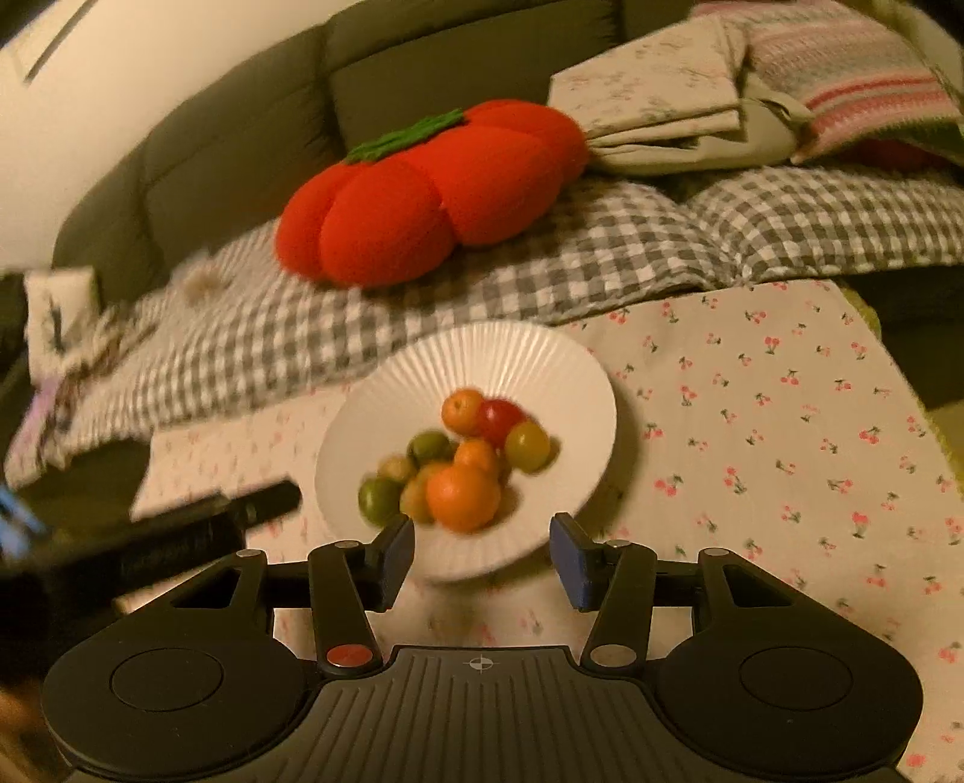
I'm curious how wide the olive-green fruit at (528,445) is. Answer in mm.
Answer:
30 mm.
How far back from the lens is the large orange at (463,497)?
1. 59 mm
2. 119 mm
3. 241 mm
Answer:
3
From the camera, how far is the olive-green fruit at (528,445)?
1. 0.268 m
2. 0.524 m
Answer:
1
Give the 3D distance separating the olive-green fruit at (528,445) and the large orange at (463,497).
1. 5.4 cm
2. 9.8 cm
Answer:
1
